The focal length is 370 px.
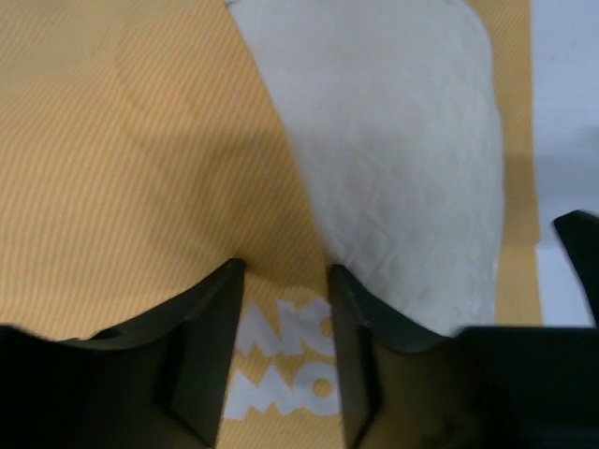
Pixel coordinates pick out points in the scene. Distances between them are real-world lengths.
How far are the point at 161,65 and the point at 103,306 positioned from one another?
0.305 ft

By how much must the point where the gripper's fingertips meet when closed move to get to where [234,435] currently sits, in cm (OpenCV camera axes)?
(-2.5, 8.3, 2.1)

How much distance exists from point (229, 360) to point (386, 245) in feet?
0.241

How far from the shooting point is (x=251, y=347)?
159 millimetres

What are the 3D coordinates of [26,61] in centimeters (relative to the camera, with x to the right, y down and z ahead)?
(-10.6, -6.3, 14.0)

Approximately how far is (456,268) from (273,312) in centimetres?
8.0

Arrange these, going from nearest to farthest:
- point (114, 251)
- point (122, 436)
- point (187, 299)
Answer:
1. point (122, 436)
2. point (187, 299)
3. point (114, 251)

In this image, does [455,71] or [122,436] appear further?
[455,71]

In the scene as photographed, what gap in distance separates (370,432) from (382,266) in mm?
84

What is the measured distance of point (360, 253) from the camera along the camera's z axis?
0.490ft

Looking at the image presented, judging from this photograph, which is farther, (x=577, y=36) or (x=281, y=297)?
(x=577, y=36)

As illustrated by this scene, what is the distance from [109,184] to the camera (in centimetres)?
13.2

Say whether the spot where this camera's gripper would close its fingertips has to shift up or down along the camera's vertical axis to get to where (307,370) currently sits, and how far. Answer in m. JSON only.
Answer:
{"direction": "down", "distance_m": 0.049}

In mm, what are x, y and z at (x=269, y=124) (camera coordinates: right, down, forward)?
(-11, -36, 133)

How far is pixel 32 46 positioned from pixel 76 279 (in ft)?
0.303

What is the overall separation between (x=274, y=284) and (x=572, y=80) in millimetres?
229

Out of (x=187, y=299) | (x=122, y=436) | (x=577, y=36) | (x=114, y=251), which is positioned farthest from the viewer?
(x=577, y=36)

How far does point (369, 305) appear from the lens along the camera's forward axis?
9.6 cm

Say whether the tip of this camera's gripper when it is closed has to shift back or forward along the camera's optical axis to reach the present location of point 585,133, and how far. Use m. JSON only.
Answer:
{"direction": "forward", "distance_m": 0.095}

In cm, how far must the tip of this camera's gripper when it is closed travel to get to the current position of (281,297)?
1.5

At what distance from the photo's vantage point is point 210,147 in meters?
0.133

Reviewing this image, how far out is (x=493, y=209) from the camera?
160 millimetres

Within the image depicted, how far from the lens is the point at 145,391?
5.8cm

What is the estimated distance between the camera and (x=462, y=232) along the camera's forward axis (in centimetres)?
15.4

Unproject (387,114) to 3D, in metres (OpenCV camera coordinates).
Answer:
(0.033, -0.041, 0.138)

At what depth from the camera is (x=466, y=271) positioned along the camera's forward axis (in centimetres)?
15.9
